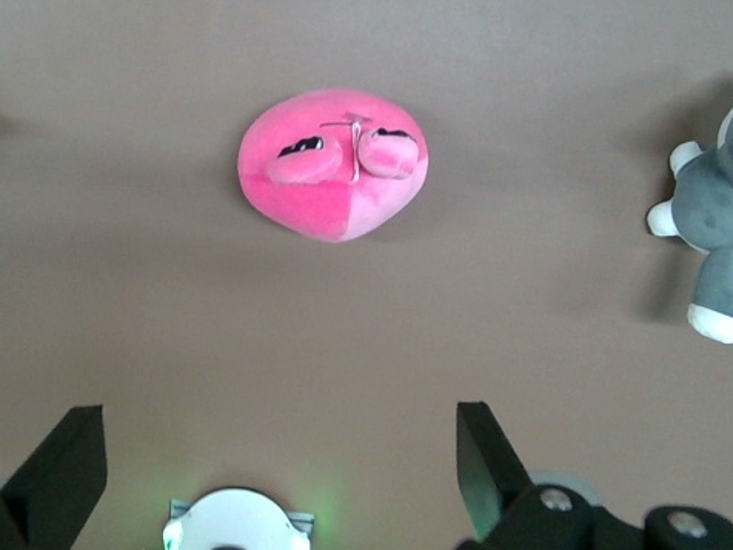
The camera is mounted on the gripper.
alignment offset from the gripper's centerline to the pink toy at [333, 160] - 2.4 cm right / 4.9 cm up
